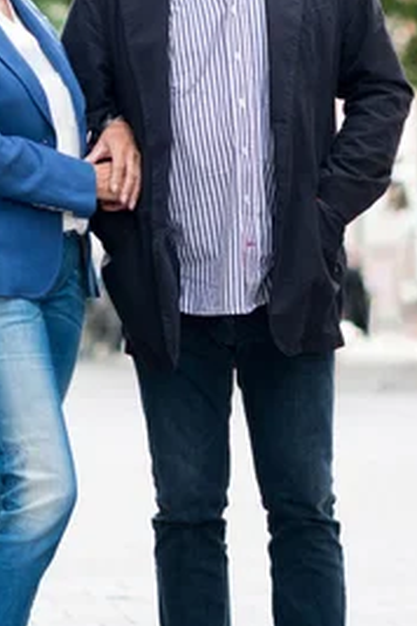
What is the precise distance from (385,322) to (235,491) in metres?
20.4

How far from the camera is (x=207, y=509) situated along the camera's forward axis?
5794mm

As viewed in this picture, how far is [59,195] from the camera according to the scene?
213 inches

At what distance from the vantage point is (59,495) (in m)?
5.45

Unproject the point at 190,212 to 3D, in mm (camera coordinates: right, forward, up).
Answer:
(-34, 5700, 197)

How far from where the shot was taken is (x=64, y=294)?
5.56 m

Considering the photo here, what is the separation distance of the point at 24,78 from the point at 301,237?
622mm

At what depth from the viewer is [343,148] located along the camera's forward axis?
574 centimetres

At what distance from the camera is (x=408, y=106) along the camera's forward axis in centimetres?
581

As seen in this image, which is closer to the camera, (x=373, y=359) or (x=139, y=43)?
(x=139, y=43)

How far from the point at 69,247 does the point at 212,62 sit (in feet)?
1.56

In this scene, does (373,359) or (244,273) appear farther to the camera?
(373,359)

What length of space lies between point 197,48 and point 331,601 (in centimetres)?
112

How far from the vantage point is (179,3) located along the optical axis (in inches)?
227

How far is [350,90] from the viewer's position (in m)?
5.89

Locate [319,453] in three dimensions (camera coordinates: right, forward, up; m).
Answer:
(0.22, 5.75, -0.28)

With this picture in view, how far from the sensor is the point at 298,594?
18.9 feet

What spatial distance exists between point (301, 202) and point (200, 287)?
26 centimetres

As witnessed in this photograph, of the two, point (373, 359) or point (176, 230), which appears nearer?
point (176, 230)

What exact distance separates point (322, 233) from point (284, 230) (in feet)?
0.25

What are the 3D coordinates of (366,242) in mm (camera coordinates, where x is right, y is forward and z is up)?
(1796, 33128, 799)
